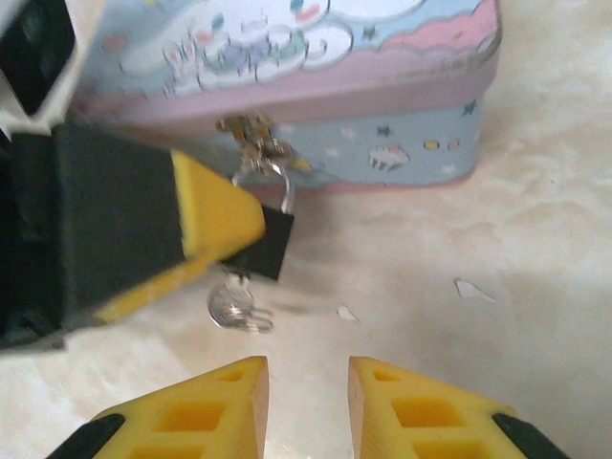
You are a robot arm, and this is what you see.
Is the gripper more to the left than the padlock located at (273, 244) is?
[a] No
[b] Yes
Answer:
[a]
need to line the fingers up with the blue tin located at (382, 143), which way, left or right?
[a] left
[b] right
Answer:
[b]
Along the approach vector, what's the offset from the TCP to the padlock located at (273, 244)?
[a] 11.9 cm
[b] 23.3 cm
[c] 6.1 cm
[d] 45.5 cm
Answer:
[c]
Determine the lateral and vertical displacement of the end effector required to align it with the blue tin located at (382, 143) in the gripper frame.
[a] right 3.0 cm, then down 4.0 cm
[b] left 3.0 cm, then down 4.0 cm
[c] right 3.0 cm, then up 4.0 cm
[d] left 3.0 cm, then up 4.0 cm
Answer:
[c]
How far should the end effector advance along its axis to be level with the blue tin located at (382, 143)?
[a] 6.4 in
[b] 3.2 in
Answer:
[b]
